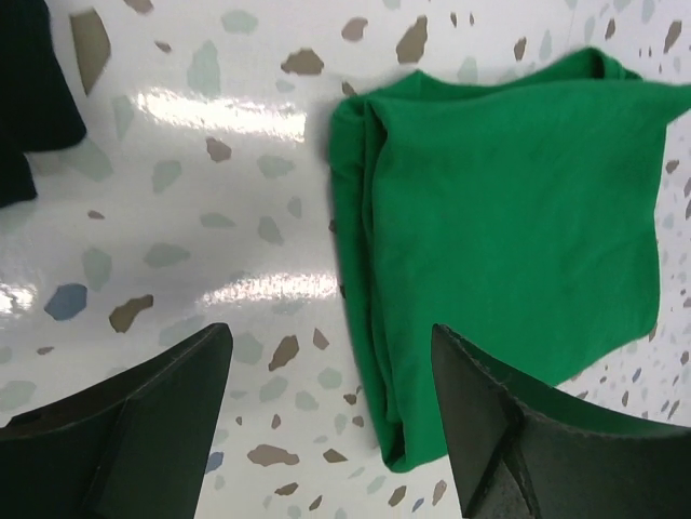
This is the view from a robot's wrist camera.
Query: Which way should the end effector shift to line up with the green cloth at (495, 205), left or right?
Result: Right, that's it.
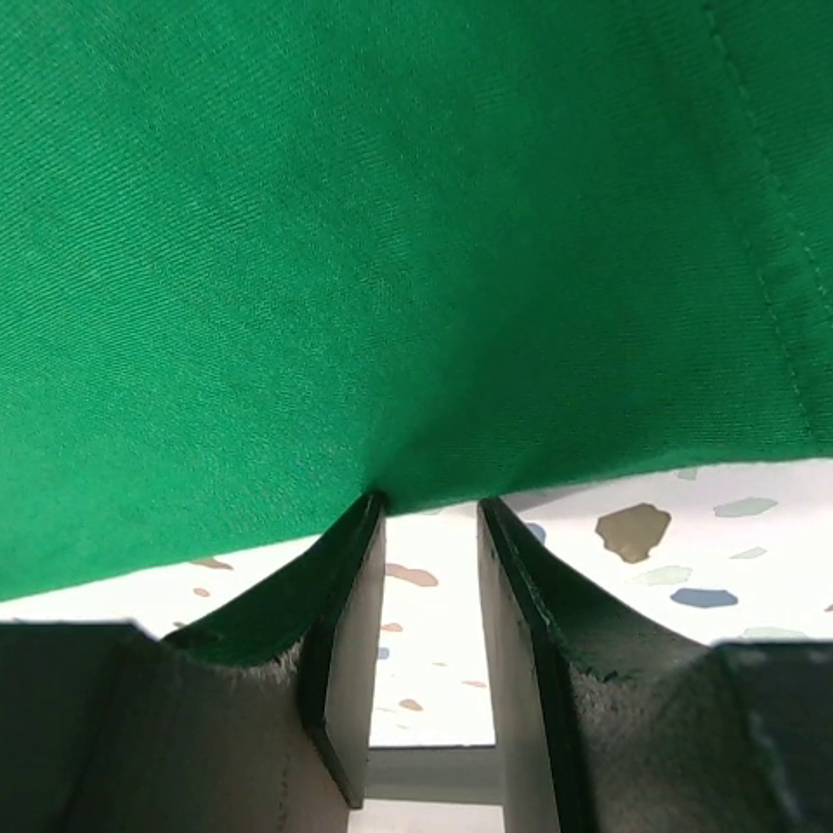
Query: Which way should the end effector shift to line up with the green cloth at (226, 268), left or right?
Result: Left, that's it.
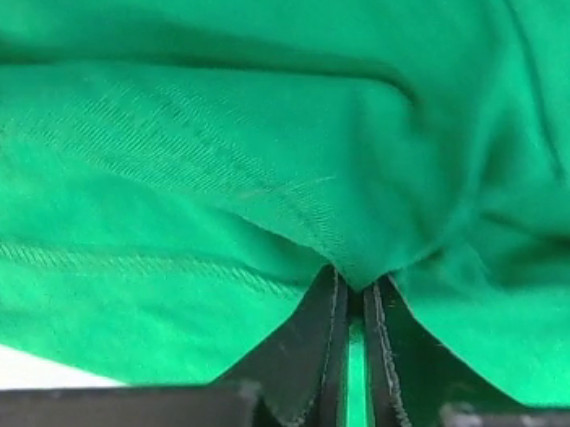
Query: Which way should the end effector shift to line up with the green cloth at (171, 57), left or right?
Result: Left, that's it.
